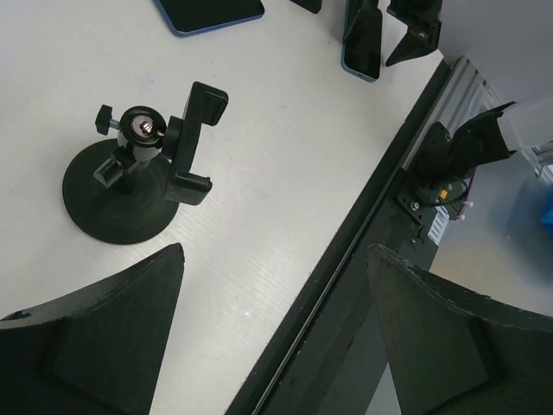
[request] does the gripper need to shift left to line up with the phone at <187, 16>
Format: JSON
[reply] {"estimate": true}
